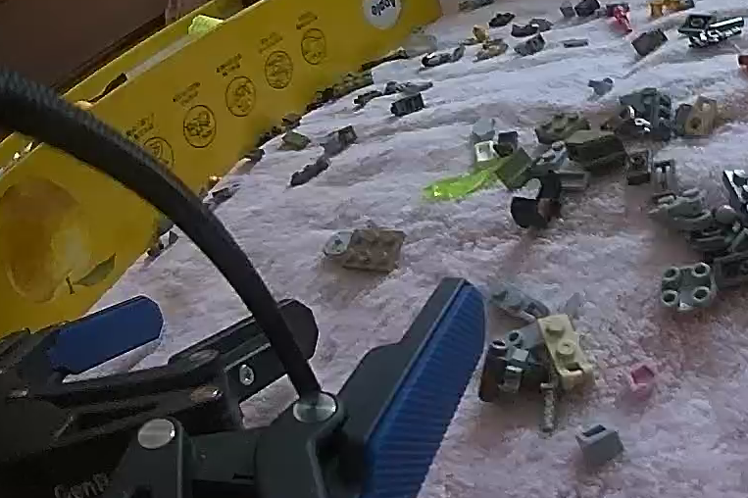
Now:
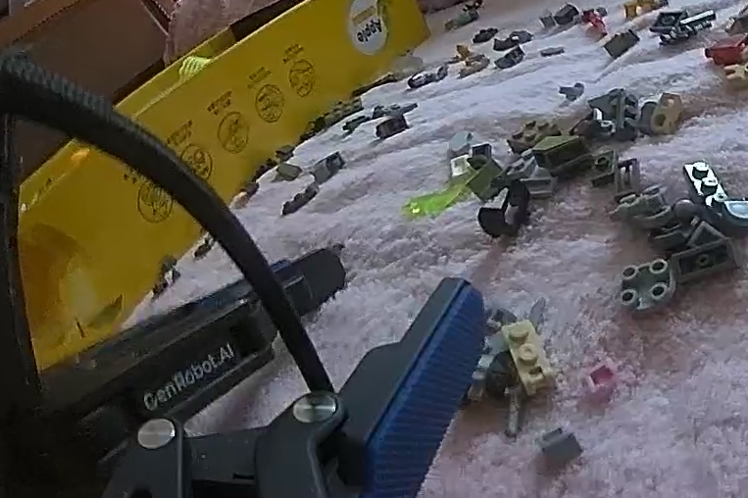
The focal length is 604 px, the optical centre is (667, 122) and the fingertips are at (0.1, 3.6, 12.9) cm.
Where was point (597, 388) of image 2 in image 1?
[637, 387]
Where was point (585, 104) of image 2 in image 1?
[617, 100]
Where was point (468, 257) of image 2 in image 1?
[495, 245]
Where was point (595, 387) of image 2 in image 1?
[635, 385]
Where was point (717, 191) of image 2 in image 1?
out of view
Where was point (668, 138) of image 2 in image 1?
[703, 142]
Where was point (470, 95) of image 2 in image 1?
[490, 80]
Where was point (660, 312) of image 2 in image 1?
[700, 314]
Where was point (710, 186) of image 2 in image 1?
out of view
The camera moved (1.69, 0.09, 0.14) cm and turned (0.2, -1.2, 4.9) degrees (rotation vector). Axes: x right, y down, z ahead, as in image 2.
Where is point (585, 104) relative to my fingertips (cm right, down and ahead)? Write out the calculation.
Same point in image 1: (617, 100)
Lens distortion: small
Corrected for the turn = (617, 100) rotated by (-0.2, 1.2, -4.9) degrees = (628, 106)
Parallax in x = 628 - 585 = 43 px
Pixels from centre = 628 - 667 = -39 px
Depth = (focal length * move right - pixels from centre * move ahead) / parallax = (604 * 1.69 - (-39) * 0.14) / 43 = (1020.76 - (-5.46)) / 43 = 1026.22 / 43 = 23.9 cm
Right of the camera = (x - centre x) * depth / focal length = (585 - 667) * 23.9 / 604 = -3.2 cm
Down from the camera = (y - centre y) * depth / focal length = (104 - 122) * 23.9 / 604 = -0.7 cm
Offset = (right, down, depth) - fingertips = (-3.2, -0.7, 23.9) - (0.1, 3.6, 12.9) = (-3.3, -4.3, 11.0) cm
Between the fingers? no
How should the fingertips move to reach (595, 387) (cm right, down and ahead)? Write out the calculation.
Same point in image 1: (635, 385)
Lens distortion: large, but it has little effect on this depth
Corrected for the turn = (635, 385) rotated by (-0.2, 1.2, -4.9) degrees = (670, 389)
Parallax in x = 670 - 595 = 75 px
Pixels from centre = 670 - 667 = 3 px
Depth = (focal length * move right - pixels from centre * move ahead) / parallax = (604 * 1.69 - 3 * 0.14) / 75 = (1020.76 - 0.42) / 75 = 1020.34 / 75 = 13.6 cm
Right of the camera ≈ -1.8 cm
Down from the camera ≈ 6.4 cm
Offset = (right, down, depth) - fingertips = (-1.8, 6.4, 13.6) - (0.1, 3.6, 12.9) = (-1.9, 2.8, 0.7) cm
Between the fingers? no
